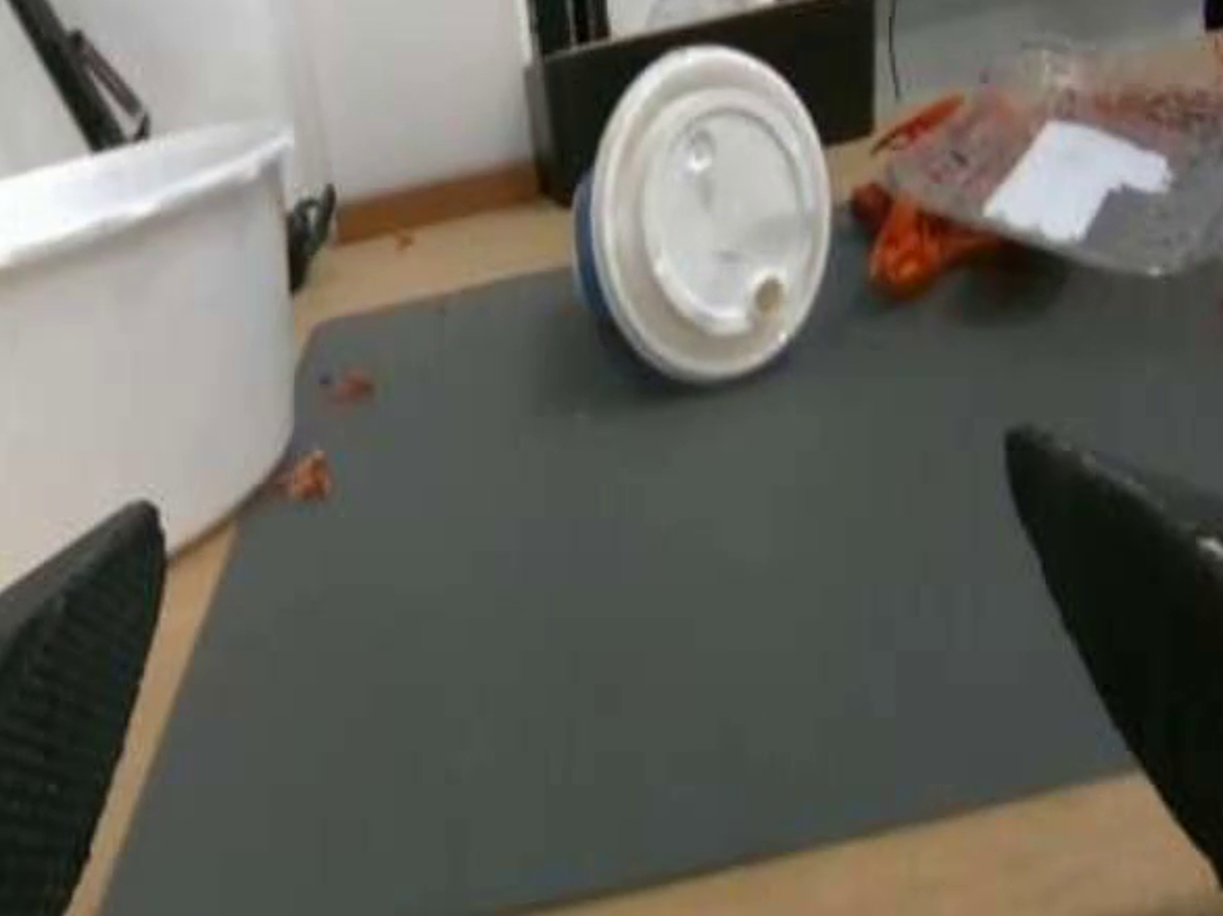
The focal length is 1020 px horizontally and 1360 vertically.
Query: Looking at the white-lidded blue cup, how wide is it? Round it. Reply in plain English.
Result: The breadth of the white-lidded blue cup is about 9 centimeters.
